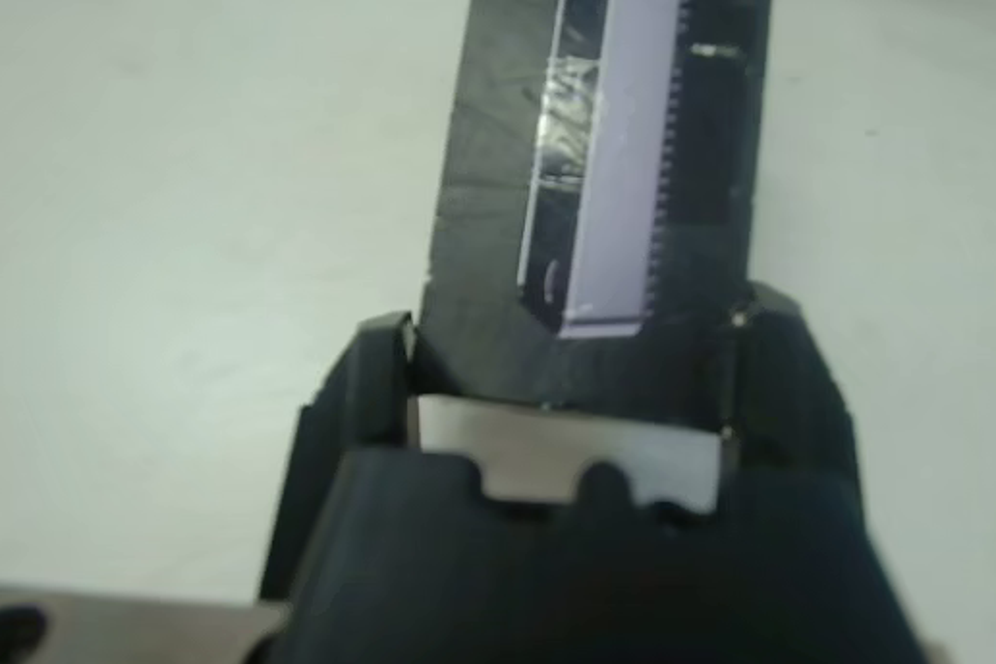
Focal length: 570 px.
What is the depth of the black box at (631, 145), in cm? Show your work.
Real size: about 6.0 cm
Endpoints: (451, 122), (754, 162)
Size in pixels = sqrt((754 - 451)^2 + (162 - 122)^2) = 306 px
Depth = focal length * real size / size in pixels = 570 * 6.0 / 306 = 11.2 cm
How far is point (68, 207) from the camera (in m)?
0.162
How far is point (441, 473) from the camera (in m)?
0.056
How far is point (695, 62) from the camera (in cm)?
11.3
